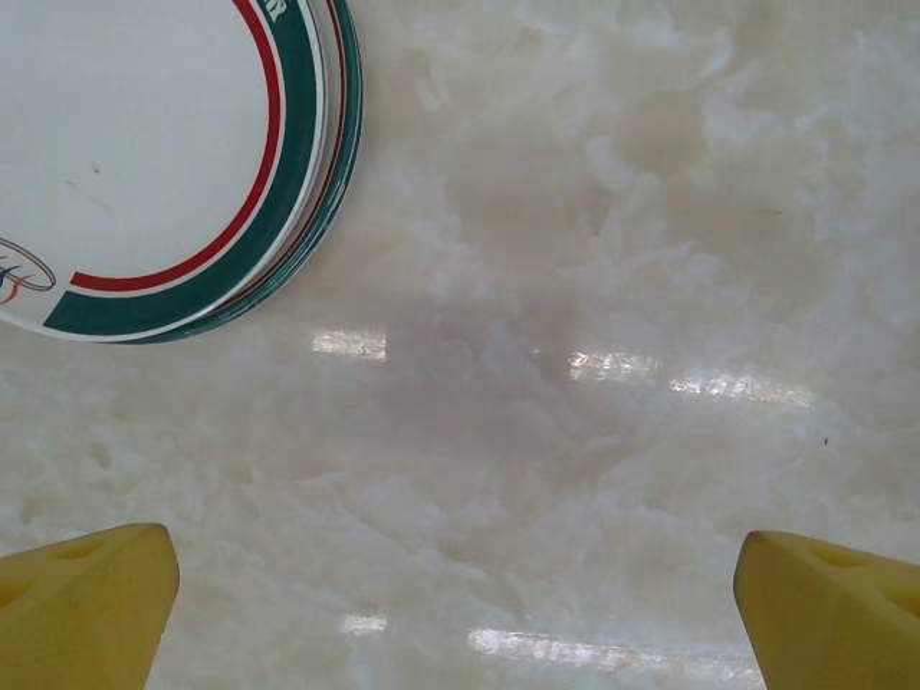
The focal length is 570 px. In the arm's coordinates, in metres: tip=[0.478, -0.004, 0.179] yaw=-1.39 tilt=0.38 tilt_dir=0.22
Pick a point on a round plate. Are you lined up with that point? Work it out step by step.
Round plate: pixel (161, 140)
Going straight down, the gripper lands at: (460, 399)
Offset right in the picture ~ -0.123 m
Offset up in the picture ~ 0.109 m
Picture right, in the arm's axes = (cos(yaw), sin(yaw)) = (cos(-1.39), sin(-1.39)) = (0.180, -0.984)
Picture up, in the arm's axes = (-sin(yaw), cos(yaw)) = (0.984, 0.180)
Move = offset right * picture right + offset up * picture up = -0.123 * (0.180, -0.984) + 0.109 * (0.984, 0.180) = (0.085, 0.141) m
New position = tip + move = (0.478, -0.004) + (0.085, 0.141) = (0.563, 0.137) m
Distance to move = sqrt(0.085**2 + 0.141**2) = 0.165 m
Lined up (within 0.02 m)? 0.165 >= 0.02, so no
